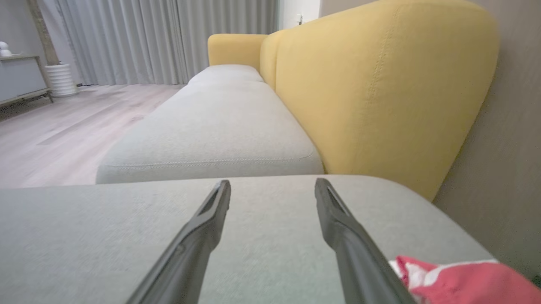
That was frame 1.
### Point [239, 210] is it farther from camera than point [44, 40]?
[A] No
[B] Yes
[A]

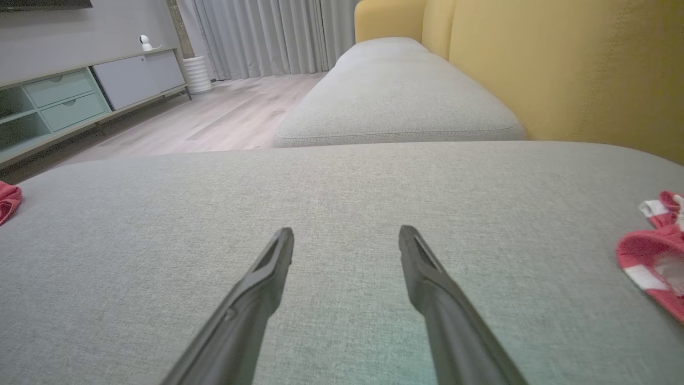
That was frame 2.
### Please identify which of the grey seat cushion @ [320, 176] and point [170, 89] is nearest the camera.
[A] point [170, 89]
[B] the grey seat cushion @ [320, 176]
[B]

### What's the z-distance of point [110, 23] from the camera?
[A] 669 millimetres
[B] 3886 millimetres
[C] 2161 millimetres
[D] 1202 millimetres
[C]

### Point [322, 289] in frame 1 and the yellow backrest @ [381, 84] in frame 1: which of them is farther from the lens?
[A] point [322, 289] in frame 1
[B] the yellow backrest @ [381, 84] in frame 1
[B]

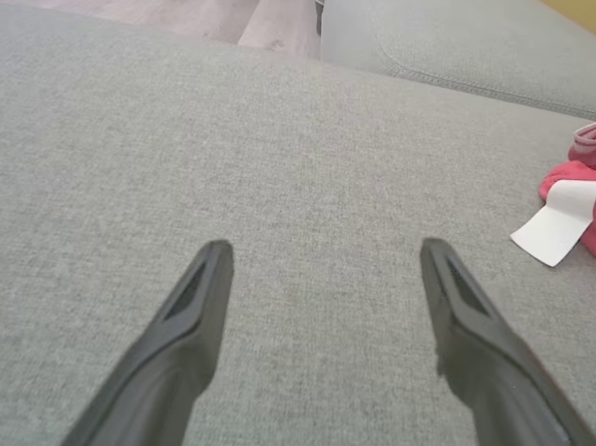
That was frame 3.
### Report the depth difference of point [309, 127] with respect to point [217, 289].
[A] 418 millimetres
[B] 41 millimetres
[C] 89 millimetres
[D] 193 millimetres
[D]

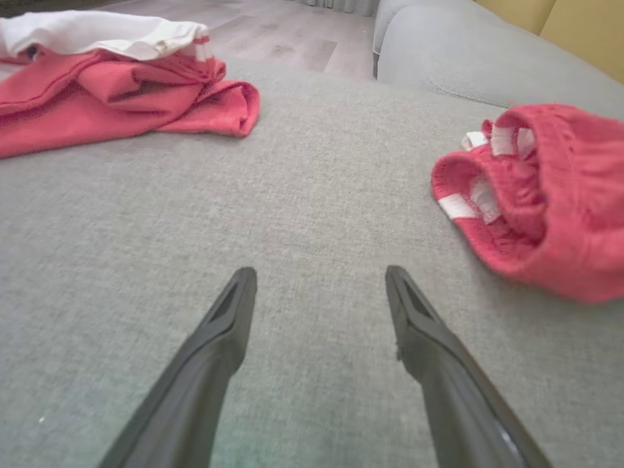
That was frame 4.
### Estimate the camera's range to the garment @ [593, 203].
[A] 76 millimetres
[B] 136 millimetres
[B]

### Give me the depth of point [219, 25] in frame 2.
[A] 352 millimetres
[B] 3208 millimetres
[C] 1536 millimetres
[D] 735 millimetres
[B]

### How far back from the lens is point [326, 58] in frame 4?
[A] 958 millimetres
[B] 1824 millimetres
[B]

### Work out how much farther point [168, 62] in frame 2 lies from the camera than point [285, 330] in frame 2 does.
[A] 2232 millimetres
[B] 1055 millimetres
[A]

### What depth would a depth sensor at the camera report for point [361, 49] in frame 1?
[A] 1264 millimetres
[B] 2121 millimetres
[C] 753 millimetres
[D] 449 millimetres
[D]

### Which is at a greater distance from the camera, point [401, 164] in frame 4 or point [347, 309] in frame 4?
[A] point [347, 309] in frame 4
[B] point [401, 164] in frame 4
[B]

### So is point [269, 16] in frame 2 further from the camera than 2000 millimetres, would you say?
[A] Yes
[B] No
[A]

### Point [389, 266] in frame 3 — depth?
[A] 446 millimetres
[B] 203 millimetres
[B]

